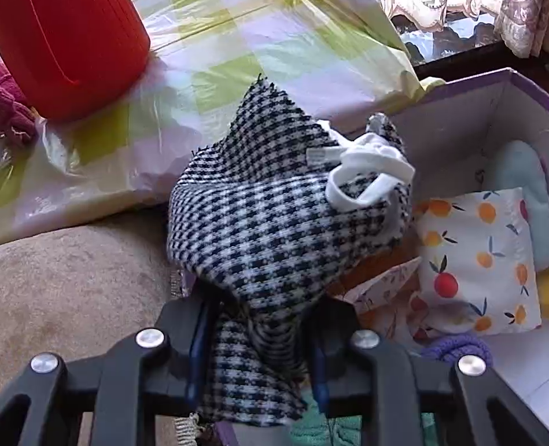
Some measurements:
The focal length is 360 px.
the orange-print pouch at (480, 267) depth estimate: 0.23 metres
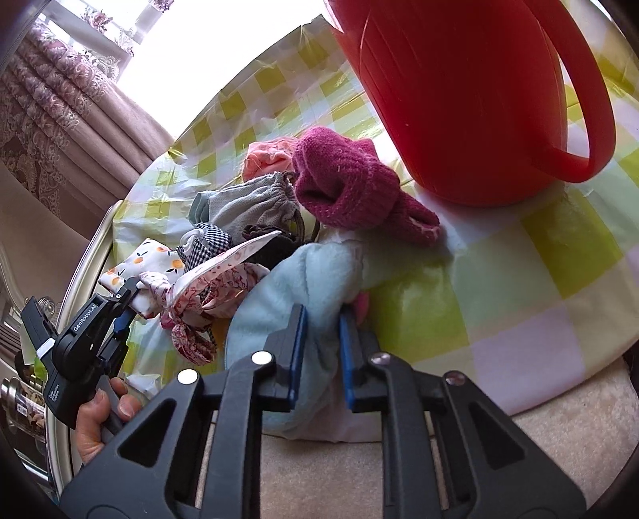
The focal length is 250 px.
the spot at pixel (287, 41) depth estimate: 0.39 metres
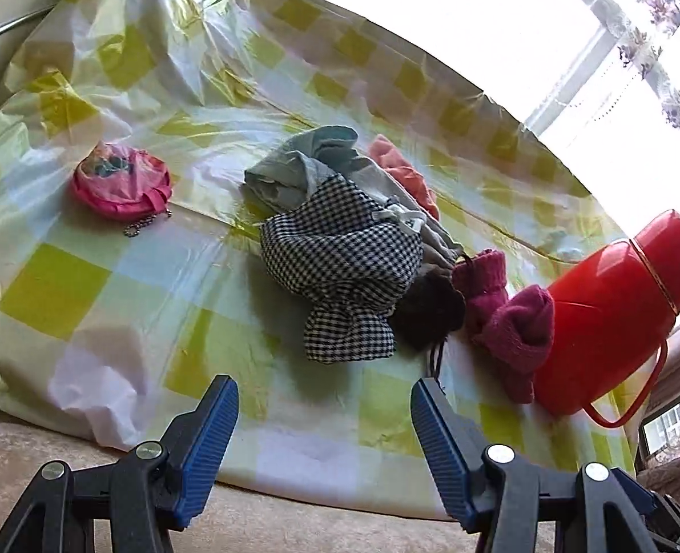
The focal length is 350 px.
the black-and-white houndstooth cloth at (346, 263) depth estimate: 0.19 metres
